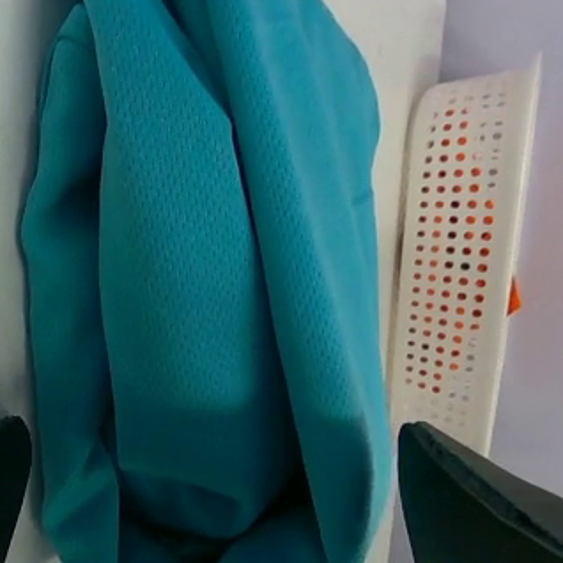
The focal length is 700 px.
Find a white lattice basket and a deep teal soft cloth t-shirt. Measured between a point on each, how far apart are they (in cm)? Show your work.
White lattice basket: pixel (471, 135), depth ≈ 49.7 cm
Deep teal soft cloth t-shirt: pixel (199, 223), depth ≈ 13.1 cm
Offset across the image ≈ 22.0 cm
Depth offset = 49.7 − 13.1 = 36.6 cm
Total distance = √(offset across the image² + depth offset²) = √(22.0² + 36.6²) = 42.7 cm
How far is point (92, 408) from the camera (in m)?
0.15
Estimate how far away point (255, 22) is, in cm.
13.5
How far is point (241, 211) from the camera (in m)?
0.13
